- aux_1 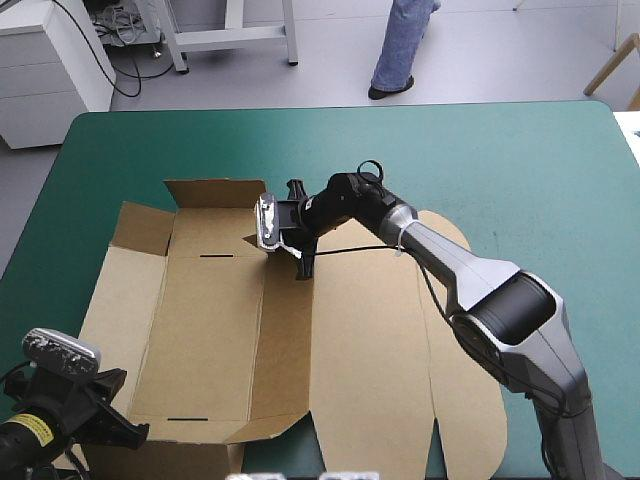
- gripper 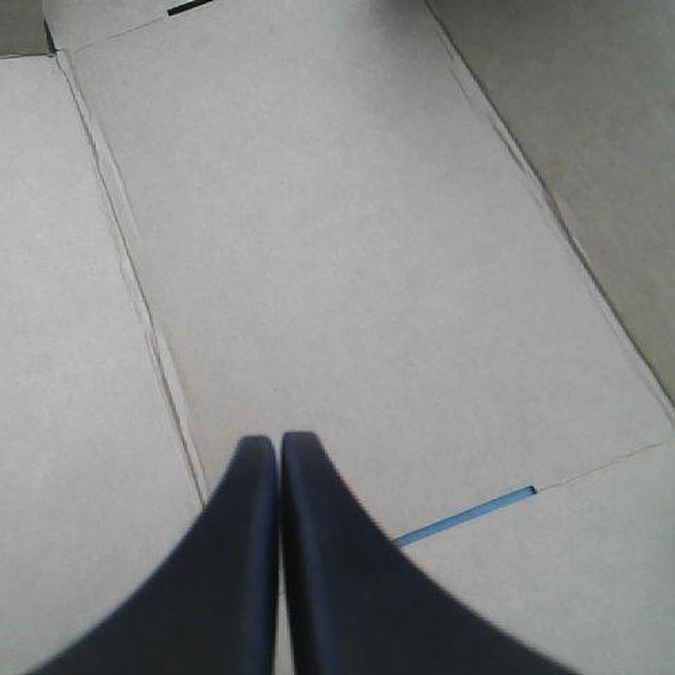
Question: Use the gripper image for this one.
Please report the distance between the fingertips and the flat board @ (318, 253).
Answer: Approximately 194 millimetres.

